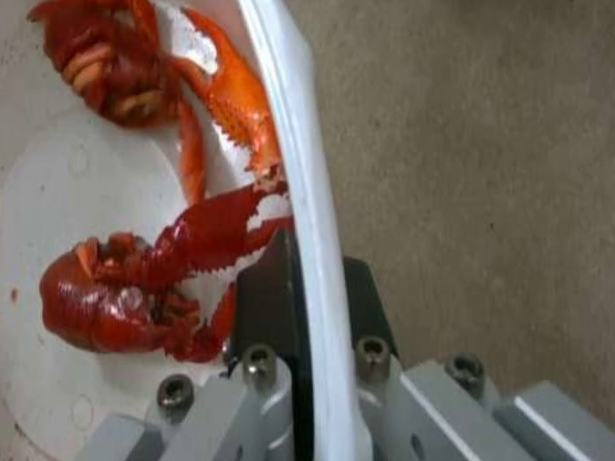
From where the picture was taken, the surface at <463, 262> is about 68.6 cm away.
The camera is separated from the surface at <436, 246> by 69.9 cm.
The surface at <343, 55> sits 73.7 cm from the camera.
The range from the camera to the surface at <352, 12> is 72.8 cm.
The z-distance from the camera to the surface at <328, 106> is 75.0 cm.
The actual distance between the surface at <328, 106> and the surface at <444, 52> is close to 18.9 cm.
The surface at <343, 55> lies at a distance from the surface at <352, 12> of about 5.4 cm.
